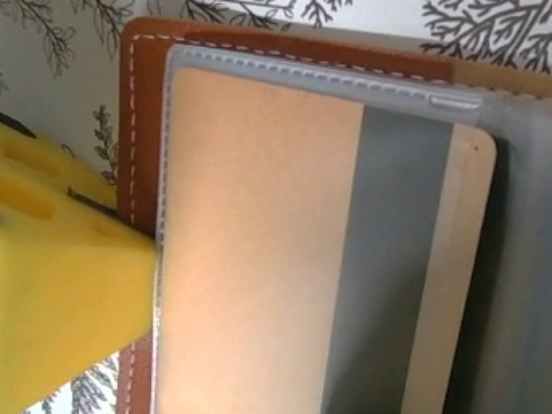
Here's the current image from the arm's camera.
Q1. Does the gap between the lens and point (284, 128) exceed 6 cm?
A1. Yes

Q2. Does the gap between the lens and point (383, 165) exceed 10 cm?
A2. No

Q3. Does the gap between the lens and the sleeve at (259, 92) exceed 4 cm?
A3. Yes

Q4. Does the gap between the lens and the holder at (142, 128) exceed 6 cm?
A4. Yes

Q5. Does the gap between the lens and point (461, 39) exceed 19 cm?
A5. No

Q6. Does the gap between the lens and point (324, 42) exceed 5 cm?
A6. Yes

